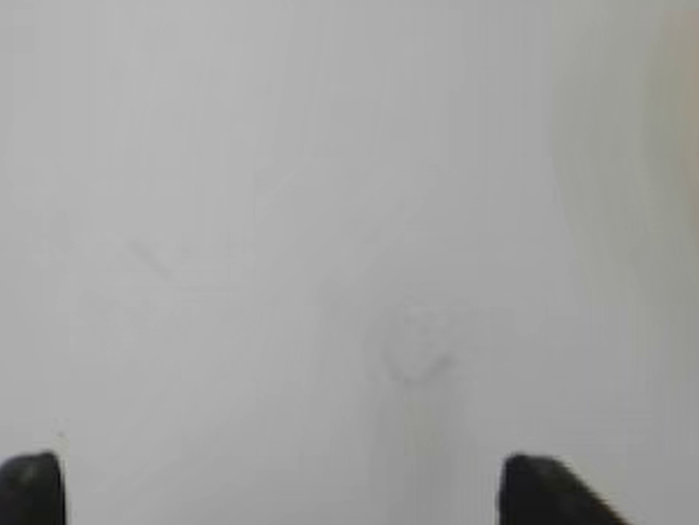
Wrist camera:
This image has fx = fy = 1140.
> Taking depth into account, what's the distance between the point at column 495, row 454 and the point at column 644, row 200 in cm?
About 8.8 cm
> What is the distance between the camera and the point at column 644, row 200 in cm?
About 34.9 cm
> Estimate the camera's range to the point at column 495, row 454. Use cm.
About 33.1 cm
